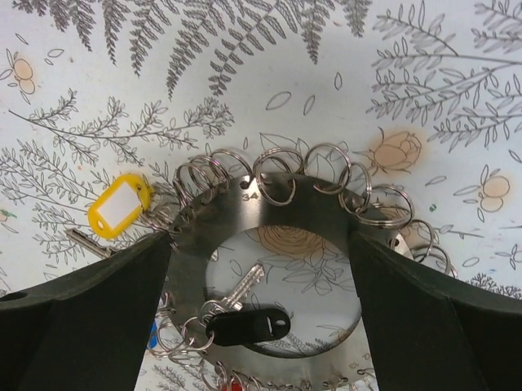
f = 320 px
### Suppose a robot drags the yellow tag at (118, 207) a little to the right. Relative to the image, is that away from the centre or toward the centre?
Toward the centre

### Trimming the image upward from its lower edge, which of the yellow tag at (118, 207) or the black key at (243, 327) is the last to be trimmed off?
The yellow tag

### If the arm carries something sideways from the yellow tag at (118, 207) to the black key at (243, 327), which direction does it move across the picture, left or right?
Right

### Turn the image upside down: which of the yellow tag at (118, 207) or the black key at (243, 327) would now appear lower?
The yellow tag

